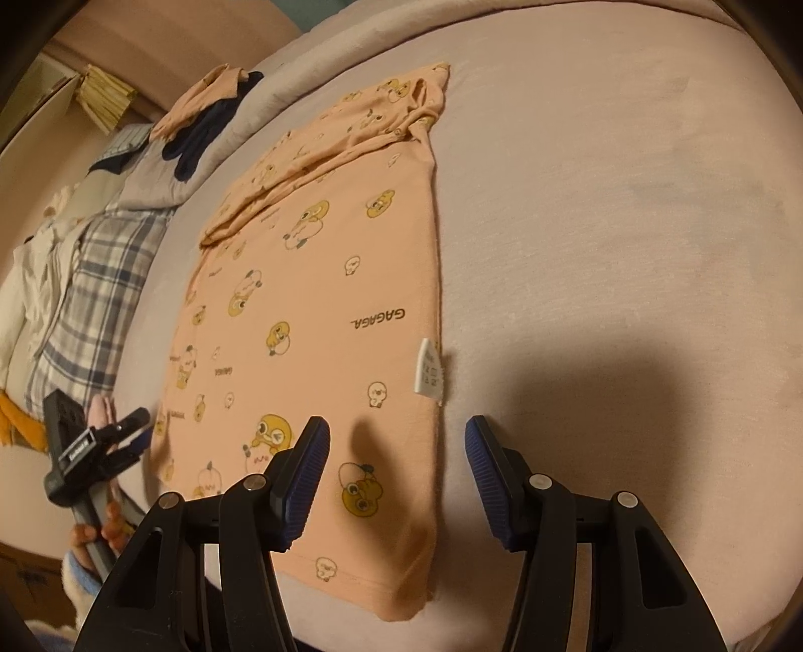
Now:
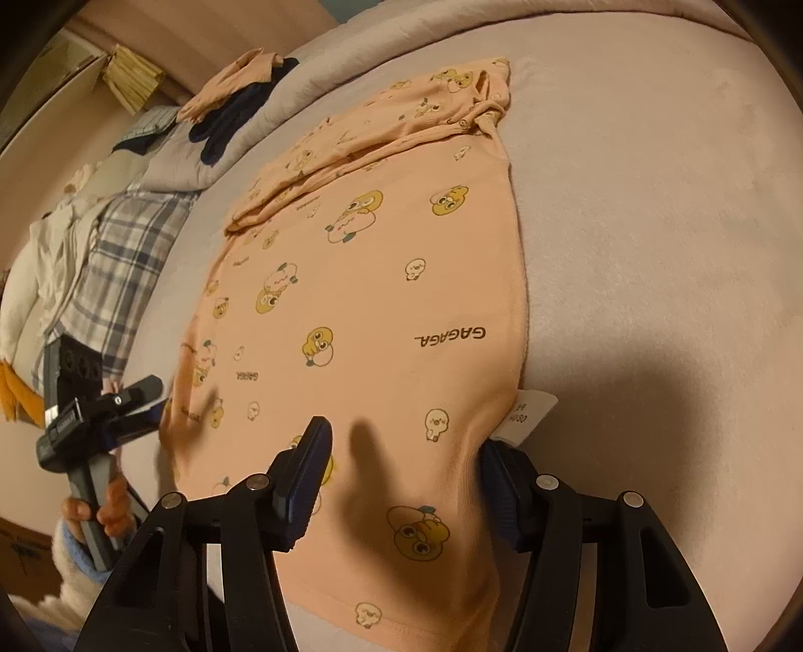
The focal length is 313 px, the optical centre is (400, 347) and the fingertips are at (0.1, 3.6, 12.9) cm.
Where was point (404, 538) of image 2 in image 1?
[349, 496]
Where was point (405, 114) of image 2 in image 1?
[352, 126]
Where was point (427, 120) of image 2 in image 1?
[368, 132]
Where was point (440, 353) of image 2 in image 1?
[371, 333]
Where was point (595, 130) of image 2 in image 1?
[516, 124]
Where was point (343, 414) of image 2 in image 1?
[300, 394]
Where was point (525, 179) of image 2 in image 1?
[446, 177]
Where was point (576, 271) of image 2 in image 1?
[480, 251]
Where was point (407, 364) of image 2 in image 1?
[347, 346]
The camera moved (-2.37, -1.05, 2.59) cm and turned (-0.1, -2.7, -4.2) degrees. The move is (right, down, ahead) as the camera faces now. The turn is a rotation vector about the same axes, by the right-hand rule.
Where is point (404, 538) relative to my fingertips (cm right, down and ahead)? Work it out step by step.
Match in image 1: (349, 496)
Lens distortion: too large to triangulate
Depth ≈ 10.5 cm
Right of the camera ≈ 0.2 cm
Down from the camera ≈ 7.4 cm
Offset = (right, down, depth) − fingertips = (0.2, 7.4, 10.5) − (0.1, 3.6, 12.9) = (0.1, 3.8, -2.4) cm
Between the fingers? no
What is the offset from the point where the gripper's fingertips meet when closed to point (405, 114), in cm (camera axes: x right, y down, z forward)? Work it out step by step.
Match in image 1: (352, 126)
Lens distortion: too large to triangulate
Depth ≈ 22.4 cm
Right of the camera ≈ 0.4 cm
Down from the camera ≈ -21.0 cm
Offset = (right, down, depth) − fingertips = (0.4, -21.0, 22.4) − (0.1, 3.6, 12.9) = (0.3, -24.6, 9.5) cm
Between the fingers? no
